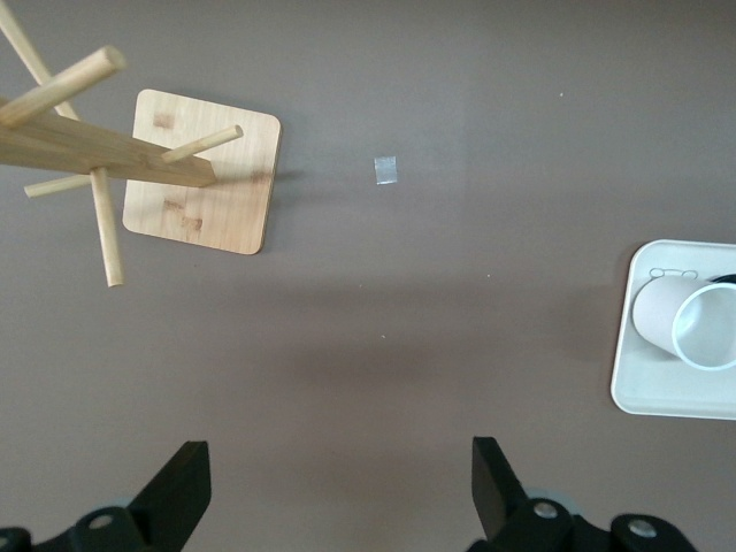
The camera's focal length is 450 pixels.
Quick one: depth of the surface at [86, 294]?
about 535 millimeters
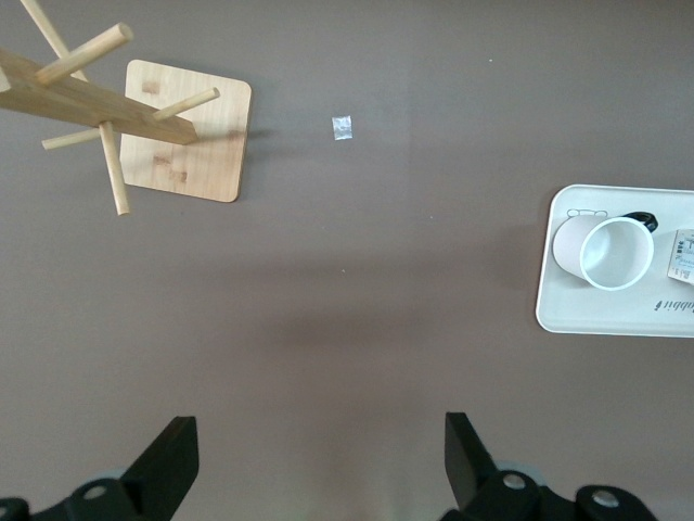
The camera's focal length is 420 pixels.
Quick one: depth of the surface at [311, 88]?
about 559 millimeters
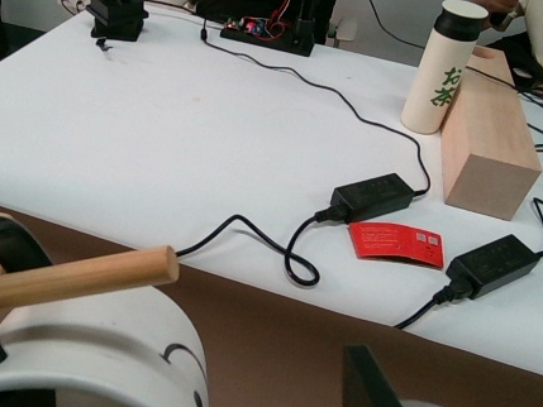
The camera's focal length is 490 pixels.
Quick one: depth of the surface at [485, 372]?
about 519 millimeters
